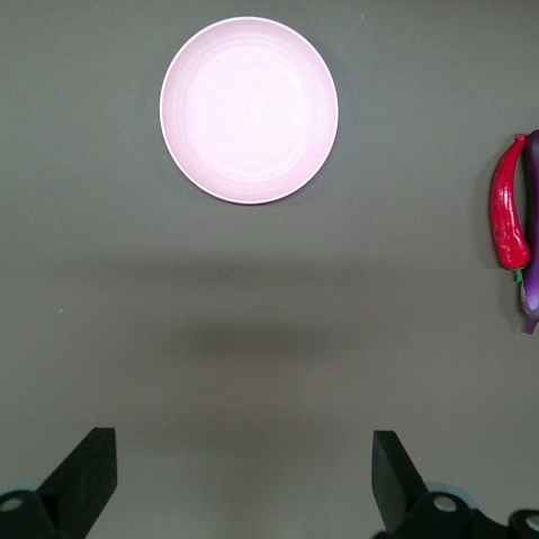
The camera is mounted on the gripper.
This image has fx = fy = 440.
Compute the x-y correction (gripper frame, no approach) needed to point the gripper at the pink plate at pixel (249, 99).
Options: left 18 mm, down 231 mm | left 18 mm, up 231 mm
left 18 mm, up 231 mm
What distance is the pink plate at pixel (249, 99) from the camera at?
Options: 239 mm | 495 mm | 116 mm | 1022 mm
495 mm
